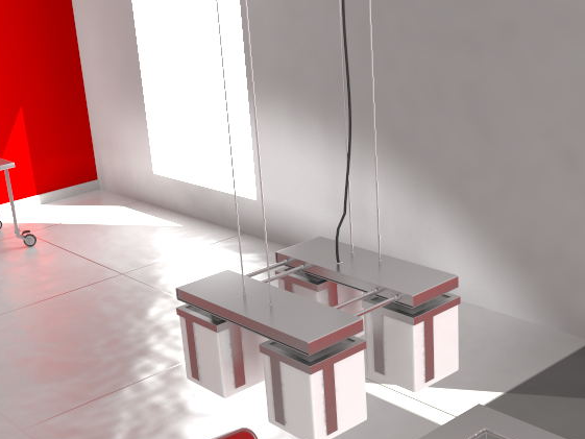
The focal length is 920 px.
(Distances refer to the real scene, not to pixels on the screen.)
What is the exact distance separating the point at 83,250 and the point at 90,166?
1812 mm

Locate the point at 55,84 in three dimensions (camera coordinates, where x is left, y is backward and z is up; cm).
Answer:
(212, -828, 120)

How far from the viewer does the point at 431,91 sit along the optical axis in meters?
5.40

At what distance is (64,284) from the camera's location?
637cm

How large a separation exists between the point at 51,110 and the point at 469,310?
179 inches

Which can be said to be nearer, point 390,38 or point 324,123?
point 390,38

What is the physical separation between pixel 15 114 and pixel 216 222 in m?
2.15

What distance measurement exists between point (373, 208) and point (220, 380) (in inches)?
184

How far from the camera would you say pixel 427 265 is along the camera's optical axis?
18.9 ft

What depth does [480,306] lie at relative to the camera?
18.1ft

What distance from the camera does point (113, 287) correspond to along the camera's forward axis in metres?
6.25

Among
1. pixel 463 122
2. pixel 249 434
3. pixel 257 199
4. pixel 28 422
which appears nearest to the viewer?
pixel 249 434

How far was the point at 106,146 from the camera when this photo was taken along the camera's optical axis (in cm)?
845

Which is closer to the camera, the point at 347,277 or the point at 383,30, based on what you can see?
the point at 347,277

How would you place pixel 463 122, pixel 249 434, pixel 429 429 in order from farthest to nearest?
pixel 463 122 → pixel 429 429 → pixel 249 434

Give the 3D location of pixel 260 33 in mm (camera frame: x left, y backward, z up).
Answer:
(224, -6418, 1275)

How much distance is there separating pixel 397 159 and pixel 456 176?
1.50ft

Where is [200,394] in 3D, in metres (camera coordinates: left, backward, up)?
(0.47, -4.70, -0.90)

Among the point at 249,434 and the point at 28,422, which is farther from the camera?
the point at 28,422

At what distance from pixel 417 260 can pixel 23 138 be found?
406 cm

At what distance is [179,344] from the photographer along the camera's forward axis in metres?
5.29

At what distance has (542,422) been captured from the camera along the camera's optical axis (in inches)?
166

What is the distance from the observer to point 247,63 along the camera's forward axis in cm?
660
